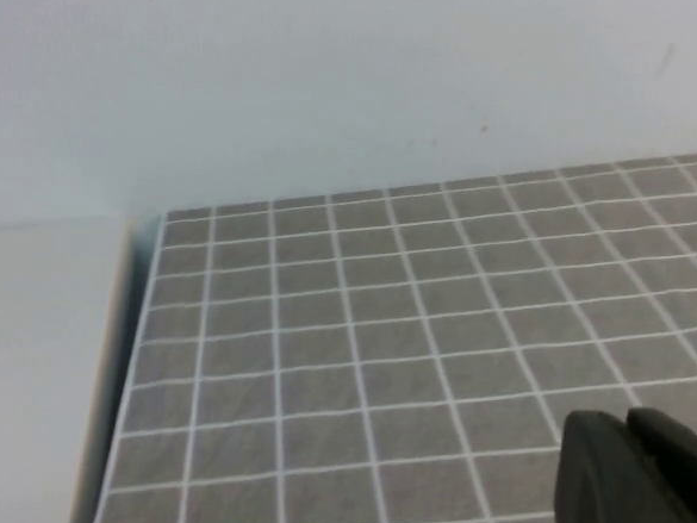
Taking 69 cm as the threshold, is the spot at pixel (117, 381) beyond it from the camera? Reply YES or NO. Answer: NO
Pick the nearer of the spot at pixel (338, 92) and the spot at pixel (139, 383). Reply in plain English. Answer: The spot at pixel (139, 383) is closest.
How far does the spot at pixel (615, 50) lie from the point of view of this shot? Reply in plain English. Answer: Roughly 60.1 cm from the viewpoint.
